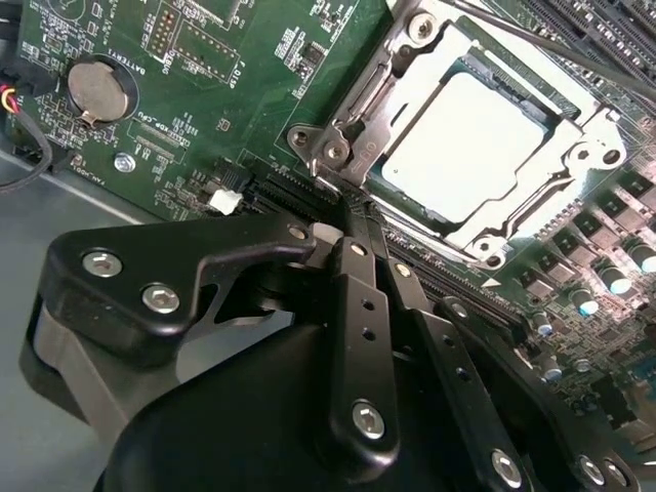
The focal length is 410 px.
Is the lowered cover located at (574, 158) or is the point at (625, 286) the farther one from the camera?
The point at (625, 286).
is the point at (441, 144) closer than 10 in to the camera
Yes
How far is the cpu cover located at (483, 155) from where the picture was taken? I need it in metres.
That's 0.136 m.
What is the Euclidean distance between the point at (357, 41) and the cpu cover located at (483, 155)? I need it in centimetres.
It comes to 5.6 cm.
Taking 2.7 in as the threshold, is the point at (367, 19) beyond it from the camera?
Yes
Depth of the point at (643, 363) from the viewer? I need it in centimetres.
Roughly 19.5 cm.
